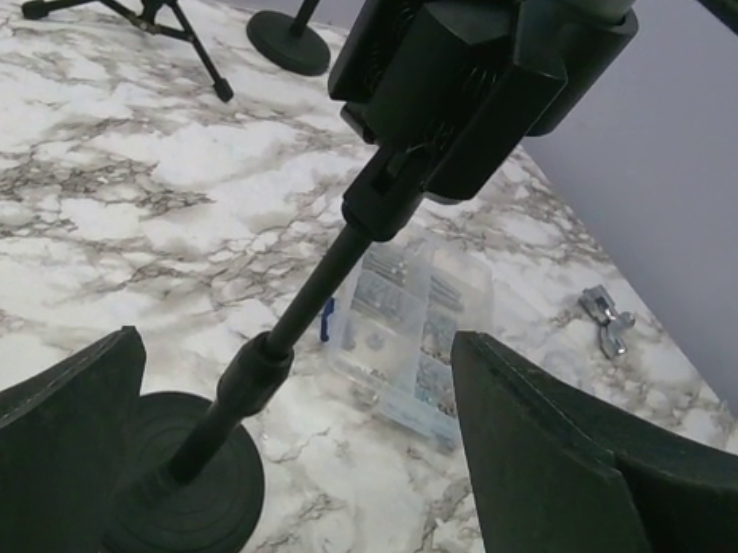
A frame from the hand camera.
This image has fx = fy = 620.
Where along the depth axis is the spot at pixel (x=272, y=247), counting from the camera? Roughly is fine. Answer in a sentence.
The photo places the spot at pixel (x=272, y=247) at a depth of 528 millimetres.

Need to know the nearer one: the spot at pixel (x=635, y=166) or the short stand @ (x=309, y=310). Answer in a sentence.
Of the short stand @ (x=309, y=310) and the spot at pixel (x=635, y=166), the one nearer the lens is the short stand @ (x=309, y=310).

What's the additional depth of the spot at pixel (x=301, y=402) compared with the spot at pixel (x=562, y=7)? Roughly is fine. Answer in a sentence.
Along the optical axis, the spot at pixel (x=301, y=402) is offset behind the spot at pixel (x=562, y=7) by 280 millimetres.

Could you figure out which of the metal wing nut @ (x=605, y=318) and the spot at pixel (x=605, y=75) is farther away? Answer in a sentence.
As for the metal wing nut @ (x=605, y=318) and the spot at pixel (x=605, y=75), the farther away is the spot at pixel (x=605, y=75).

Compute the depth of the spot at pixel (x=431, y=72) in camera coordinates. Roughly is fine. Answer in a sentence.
In camera coordinates, the spot at pixel (x=431, y=72) has a depth of 147 millimetres.

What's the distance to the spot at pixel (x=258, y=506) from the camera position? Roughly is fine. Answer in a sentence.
In camera coordinates, the spot at pixel (x=258, y=506) has a depth of 370 millimetres.

